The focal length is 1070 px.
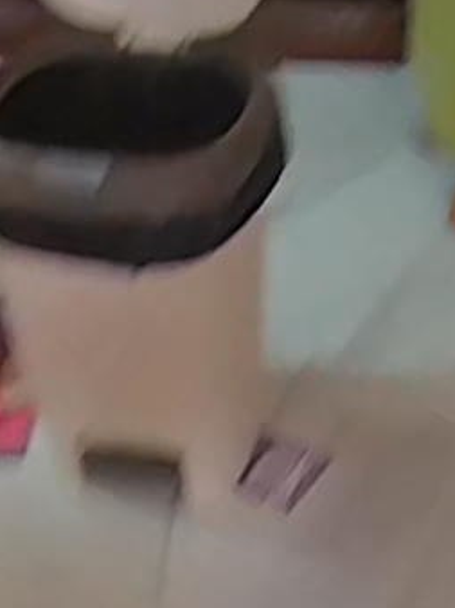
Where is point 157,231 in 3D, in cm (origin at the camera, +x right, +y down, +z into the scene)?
(-5.1, -5.3, 81.6)

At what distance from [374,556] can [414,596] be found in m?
0.05

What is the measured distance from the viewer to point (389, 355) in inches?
53.08

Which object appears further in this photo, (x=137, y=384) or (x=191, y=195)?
(x=137, y=384)

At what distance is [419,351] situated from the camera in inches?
52.44

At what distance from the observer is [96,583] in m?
0.94

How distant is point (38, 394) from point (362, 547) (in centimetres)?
32.8

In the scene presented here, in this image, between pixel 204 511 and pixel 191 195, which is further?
pixel 204 511

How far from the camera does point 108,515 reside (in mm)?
979

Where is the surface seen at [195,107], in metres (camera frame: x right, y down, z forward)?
(-0.029, -0.188, 1.058)

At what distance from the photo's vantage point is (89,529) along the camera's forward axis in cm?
97.6

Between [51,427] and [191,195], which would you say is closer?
[191,195]

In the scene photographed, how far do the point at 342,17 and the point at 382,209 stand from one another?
53.0 centimetres

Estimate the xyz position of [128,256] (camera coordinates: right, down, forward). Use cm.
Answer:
(-7.4, -3.5, 83.2)

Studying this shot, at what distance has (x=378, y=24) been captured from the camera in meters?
1.73

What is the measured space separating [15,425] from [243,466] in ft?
0.83

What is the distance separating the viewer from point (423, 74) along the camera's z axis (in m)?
1.40

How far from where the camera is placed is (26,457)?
3.456 feet

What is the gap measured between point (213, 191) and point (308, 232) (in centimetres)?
56.4

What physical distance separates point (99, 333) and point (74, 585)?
22.2 cm

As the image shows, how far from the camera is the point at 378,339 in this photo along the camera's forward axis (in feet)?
4.42
